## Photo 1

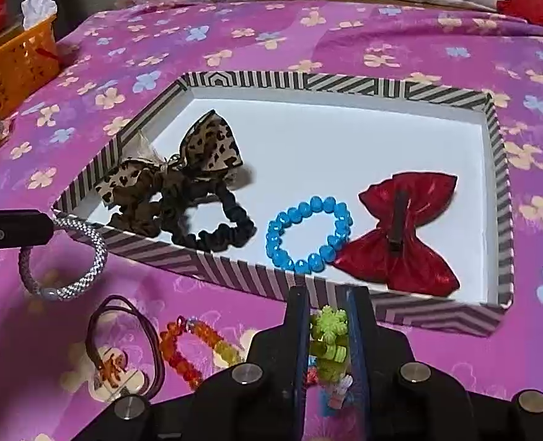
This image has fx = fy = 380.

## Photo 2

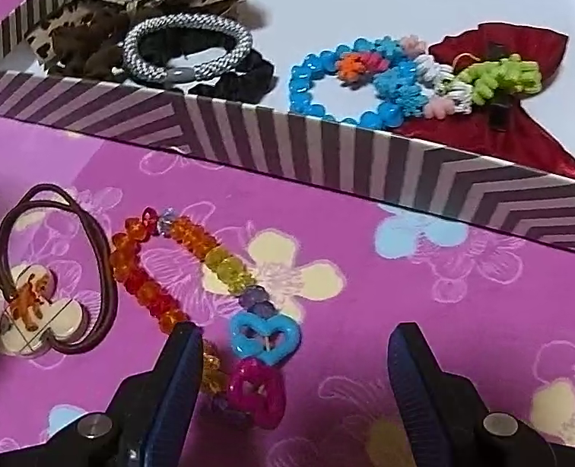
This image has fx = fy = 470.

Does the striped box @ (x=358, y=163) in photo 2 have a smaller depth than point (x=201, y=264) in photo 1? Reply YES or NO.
YES
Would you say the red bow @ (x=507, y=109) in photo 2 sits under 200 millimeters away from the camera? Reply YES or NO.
YES
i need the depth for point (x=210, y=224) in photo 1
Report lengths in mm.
283 millimeters
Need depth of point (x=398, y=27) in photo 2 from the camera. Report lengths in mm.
226 millimeters
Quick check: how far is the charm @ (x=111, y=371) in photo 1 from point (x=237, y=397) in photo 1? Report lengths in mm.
173 millimeters
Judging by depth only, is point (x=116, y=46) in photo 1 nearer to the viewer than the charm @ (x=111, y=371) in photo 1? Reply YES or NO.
NO
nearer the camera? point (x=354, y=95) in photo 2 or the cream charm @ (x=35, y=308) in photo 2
the cream charm @ (x=35, y=308) in photo 2
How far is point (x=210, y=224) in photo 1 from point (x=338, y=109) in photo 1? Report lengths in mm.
175 millimeters
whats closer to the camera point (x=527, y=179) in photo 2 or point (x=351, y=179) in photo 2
point (x=527, y=179) in photo 2
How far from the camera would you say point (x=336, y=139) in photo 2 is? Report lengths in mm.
145 millimeters
